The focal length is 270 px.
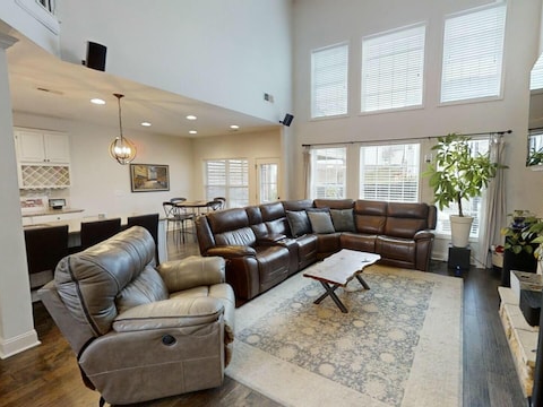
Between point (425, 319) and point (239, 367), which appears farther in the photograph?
point (425, 319)

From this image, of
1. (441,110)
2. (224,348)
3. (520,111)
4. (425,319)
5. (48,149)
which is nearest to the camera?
(224,348)

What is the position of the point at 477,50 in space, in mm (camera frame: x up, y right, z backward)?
(2461, 3322, -3976)

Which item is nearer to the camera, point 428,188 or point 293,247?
point 293,247

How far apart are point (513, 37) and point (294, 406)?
5483mm

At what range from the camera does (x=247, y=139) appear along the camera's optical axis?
7.18 metres

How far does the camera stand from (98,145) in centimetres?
643

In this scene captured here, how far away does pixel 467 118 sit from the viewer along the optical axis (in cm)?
407

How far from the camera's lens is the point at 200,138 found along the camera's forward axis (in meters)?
8.13

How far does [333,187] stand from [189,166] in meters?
4.55

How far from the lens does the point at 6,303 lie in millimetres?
2471

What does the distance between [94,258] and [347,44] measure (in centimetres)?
562

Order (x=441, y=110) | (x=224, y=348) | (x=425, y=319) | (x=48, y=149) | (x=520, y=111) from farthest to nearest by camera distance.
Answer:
(x=48, y=149) → (x=441, y=110) → (x=520, y=111) → (x=425, y=319) → (x=224, y=348)

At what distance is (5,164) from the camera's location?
7.94ft

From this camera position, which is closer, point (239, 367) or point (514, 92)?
point (239, 367)

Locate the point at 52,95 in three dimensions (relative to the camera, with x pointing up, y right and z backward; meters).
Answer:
(1.52, -3.01, -4.28)

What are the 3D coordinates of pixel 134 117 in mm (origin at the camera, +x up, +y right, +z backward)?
(1624, -2510, -5525)

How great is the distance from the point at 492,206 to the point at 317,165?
10.8ft

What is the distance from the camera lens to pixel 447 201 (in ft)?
12.8

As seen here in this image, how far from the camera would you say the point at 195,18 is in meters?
4.12

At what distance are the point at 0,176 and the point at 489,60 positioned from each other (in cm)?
605

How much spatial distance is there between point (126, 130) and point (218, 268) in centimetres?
566

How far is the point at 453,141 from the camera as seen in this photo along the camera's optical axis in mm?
4038
